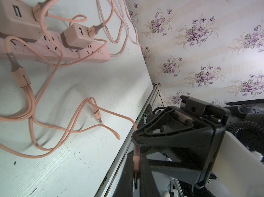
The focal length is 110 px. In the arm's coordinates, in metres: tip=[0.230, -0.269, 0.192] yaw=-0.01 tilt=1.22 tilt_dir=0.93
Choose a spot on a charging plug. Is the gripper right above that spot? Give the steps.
Charging plug: at (136, 161)
Where the gripper would land: (43, 153)
Error right in the image ≈ -0.012 m, after correcting for the viewing angle (in raw pixels, the point is right of the landing spot)
Error up in the image ≈ 0.000 m
Image right, in the arm's axes = (cos(yaw), sin(yaw)) = (cos(-0.01), sin(-0.01)) = (1.000, -0.010)
Image up, in the arm's axes = (-sin(yaw), cos(yaw)) = (0.010, 1.000)
Move = error right × image right + error up × image up = -0.012 × (1.000, -0.010) + 0.000 × (0.010, 1.000) = (-0.012, 0.000) m
Goal = tip + move = (0.230, -0.269) + (-0.012, 0.000) = (0.218, -0.269) m
Length of the move = √((-0.012)² + 0.000²) = 0.012 m
Lined up (within 0.02 m)? 0.012 < 0.02, so yes
